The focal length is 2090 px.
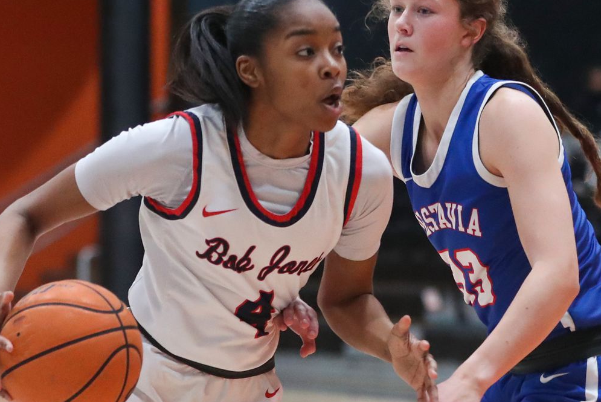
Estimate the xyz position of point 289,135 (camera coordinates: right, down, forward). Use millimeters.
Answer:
(-24, -144, 4605)

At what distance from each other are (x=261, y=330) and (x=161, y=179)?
0.48 meters

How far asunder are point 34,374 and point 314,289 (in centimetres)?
1238

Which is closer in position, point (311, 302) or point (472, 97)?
point (472, 97)

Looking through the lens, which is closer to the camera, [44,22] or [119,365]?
[119,365]

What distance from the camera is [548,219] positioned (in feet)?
14.3

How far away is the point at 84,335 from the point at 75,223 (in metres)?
18.3

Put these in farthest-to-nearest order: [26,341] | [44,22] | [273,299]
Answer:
[44,22] → [273,299] → [26,341]

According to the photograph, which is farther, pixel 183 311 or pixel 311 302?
pixel 311 302

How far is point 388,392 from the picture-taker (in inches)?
546

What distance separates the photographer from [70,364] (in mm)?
4031

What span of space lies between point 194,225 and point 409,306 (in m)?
11.5

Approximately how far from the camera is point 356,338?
16.2 feet

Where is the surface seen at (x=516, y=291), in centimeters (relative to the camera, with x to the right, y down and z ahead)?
(50, 21, 483)

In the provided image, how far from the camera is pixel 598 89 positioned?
688 inches

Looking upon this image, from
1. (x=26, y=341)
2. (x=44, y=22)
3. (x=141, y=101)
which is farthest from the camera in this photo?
(x=44, y=22)

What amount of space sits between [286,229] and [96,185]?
16.7 inches

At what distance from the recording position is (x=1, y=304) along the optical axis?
403cm

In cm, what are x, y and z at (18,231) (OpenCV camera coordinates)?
(-60, 7, 443)

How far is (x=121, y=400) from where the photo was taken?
4.21 metres

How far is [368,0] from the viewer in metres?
18.1

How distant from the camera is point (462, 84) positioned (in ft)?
16.5

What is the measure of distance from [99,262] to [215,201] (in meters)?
12.6
